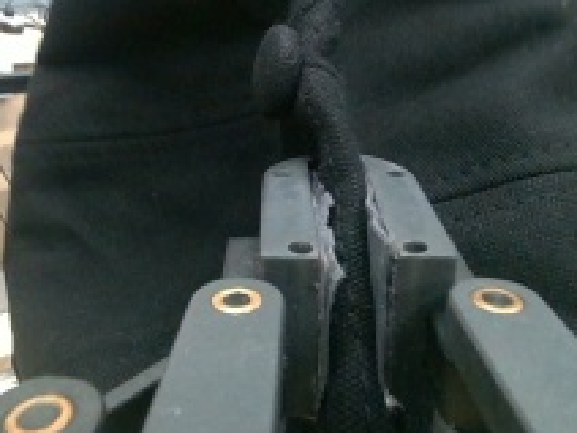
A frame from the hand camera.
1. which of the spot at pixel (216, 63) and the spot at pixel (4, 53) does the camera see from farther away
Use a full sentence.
Between the spot at pixel (216, 63) and the spot at pixel (4, 53), the object deeper in the scene is the spot at pixel (4, 53).
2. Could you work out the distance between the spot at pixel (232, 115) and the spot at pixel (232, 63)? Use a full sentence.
As the crow flies, the spot at pixel (232, 115) to the spot at pixel (232, 63) is 1.5 cm.
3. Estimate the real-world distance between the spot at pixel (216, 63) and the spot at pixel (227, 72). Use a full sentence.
Taking depth into account, the spot at pixel (216, 63) and the spot at pixel (227, 72) are 0.4 cm apart.
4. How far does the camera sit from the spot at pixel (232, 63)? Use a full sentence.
The picture puts the spot at pixel (232, 63) at a depth of 16.1 cm.
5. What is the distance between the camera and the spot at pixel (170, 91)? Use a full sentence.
The distance between the camera and the spot at pixel (170, 91) comes out to 16.3 cm.
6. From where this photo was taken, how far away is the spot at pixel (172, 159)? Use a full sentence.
The spot at pixel (172, 159) appears at a camera distance of 16.3 cm.
